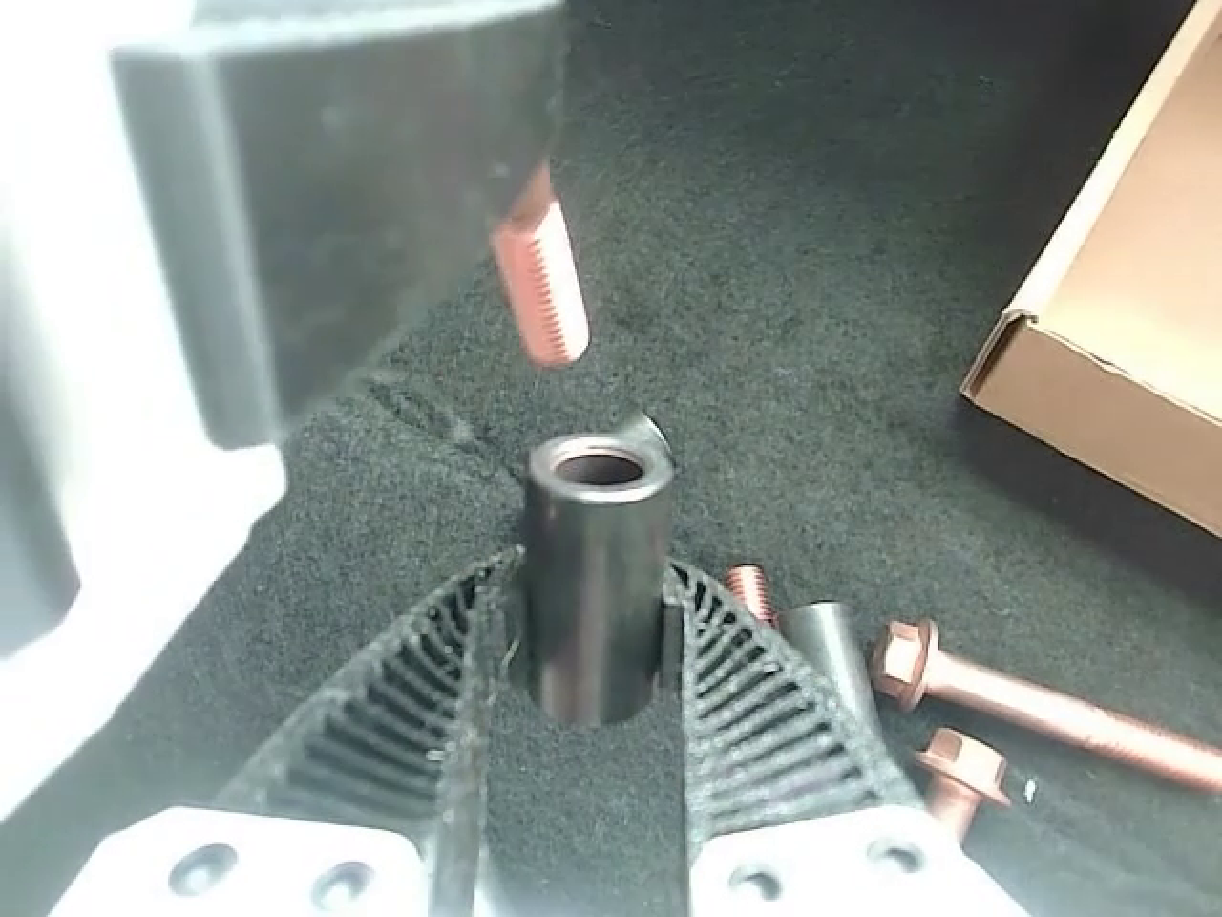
The maximum extent of the dark sleeve at (602, 545) is roughly 4.0 centimetres.
For the dark sleeve at (602, 545), the width is 1.9 centimetres.
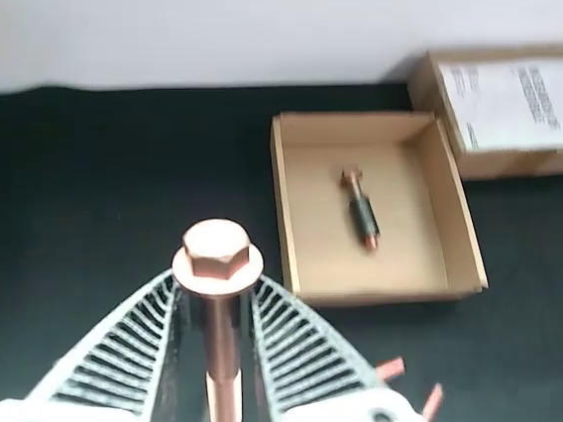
For the cardboard box at (289, 217), the width is 15.5 centimetres.
